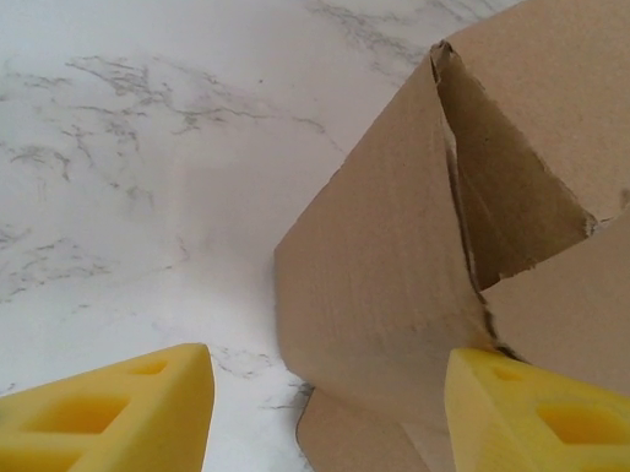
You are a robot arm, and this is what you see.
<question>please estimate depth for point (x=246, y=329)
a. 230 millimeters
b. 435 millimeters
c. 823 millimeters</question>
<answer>a. 230 millimeters</answer>
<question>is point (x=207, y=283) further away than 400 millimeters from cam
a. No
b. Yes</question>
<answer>a. No</answer>
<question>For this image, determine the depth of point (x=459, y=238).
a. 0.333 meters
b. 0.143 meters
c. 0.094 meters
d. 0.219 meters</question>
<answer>c. 0.094 meters</answer>
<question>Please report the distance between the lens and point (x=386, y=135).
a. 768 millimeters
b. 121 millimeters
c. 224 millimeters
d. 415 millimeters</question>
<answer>b. 121 millimeters</answer>
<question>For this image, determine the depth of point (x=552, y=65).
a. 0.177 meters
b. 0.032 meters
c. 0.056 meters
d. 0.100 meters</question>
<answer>d. 0.100 meters</answer>
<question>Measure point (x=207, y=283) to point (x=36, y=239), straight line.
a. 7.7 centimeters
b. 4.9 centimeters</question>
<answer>a. 7.7 centimeters</answer>
